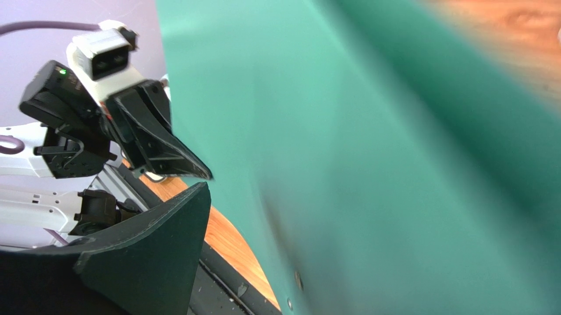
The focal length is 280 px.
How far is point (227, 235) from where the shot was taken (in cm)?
51.6

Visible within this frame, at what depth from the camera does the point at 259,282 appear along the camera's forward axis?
1.472ft

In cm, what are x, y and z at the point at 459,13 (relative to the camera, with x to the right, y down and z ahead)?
(30.4, -23.7, 46.3)

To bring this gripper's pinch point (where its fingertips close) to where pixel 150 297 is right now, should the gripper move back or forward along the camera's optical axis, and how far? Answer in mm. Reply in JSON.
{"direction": "back", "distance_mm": 69}

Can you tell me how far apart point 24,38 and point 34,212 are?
42.6cm

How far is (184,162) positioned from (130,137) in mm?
64

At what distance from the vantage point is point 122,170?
31.34 inches

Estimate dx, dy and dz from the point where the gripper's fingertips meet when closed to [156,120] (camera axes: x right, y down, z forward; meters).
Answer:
(-0.128, -0.055, 0.151)

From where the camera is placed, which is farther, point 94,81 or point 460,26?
point 460,26

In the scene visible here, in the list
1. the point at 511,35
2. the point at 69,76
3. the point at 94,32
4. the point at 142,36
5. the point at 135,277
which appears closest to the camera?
the point at 135,277

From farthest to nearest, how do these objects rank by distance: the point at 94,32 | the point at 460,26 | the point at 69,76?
the point at 460,26 > the point at 69,76 > the point at 94,32

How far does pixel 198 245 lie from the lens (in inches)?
4.91

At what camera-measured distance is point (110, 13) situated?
0.716 m

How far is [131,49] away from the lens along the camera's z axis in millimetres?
287

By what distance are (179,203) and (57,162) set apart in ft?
1.205

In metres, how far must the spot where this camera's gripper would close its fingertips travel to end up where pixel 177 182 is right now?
0.545

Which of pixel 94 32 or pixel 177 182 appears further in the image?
pixel 177 182

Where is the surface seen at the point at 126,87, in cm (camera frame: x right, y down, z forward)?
(-16.3, -7.5, 30.4)

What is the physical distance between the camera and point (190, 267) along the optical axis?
0.115 meters

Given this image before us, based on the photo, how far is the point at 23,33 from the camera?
625mm

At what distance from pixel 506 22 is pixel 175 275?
1.818 feet

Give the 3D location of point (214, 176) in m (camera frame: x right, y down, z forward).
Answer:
(-0.067, 0.022, 0.300)

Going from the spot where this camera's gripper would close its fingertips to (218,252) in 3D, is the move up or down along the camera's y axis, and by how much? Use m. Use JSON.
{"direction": "down", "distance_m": 0.157}

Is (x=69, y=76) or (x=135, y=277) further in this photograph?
(x=69, y=76)

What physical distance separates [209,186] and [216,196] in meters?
0.014

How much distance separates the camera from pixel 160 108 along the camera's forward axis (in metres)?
0.305

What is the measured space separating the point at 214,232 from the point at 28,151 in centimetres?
30.7
